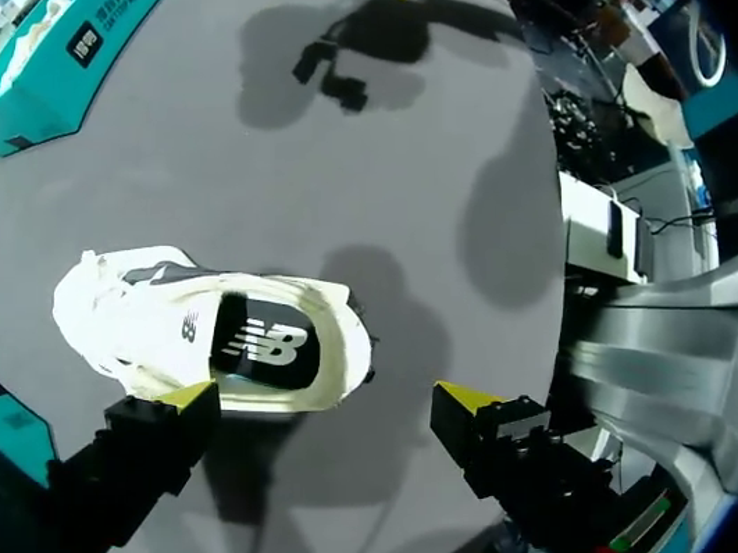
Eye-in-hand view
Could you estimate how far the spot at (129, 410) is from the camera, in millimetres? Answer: Maybe 56 mm.
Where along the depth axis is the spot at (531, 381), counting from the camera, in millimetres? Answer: About 268 mm from the camera.
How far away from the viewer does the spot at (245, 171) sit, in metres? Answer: 0.237 m or so.
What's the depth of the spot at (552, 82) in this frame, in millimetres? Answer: The spot at (552, 82) sits about 1225 mm away.
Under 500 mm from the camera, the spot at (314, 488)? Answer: yes
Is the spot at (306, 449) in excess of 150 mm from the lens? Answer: yes
